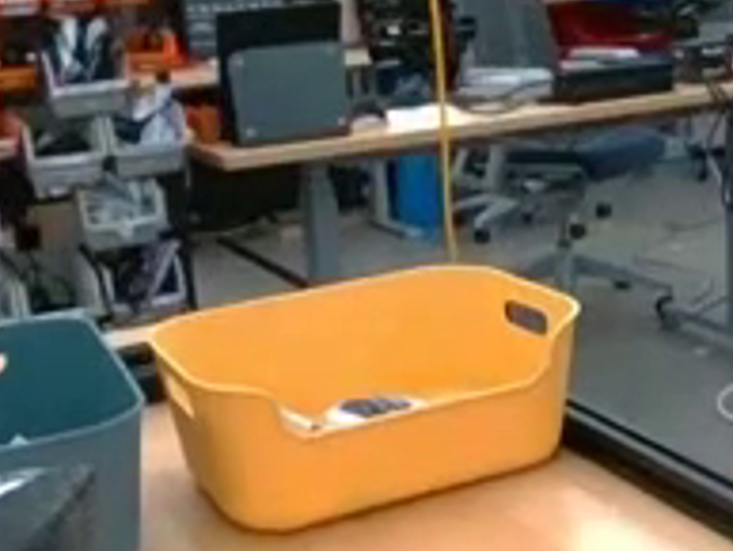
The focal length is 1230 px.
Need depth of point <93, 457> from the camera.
51.1 cm
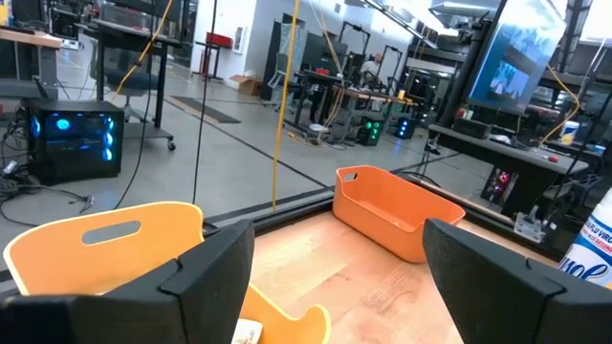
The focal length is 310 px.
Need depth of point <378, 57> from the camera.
400.9 cm
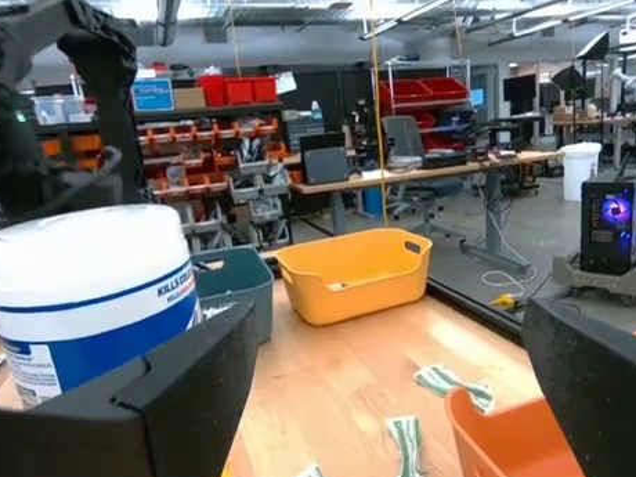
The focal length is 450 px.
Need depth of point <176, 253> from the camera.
25.3 cm
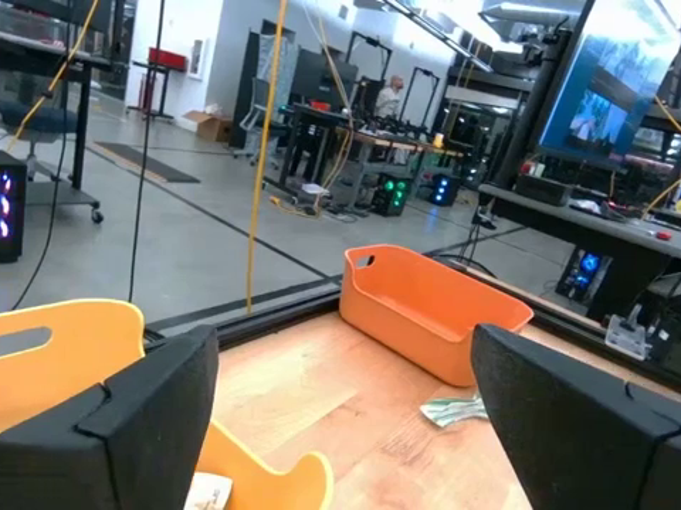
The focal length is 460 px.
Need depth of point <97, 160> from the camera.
341.1 cm
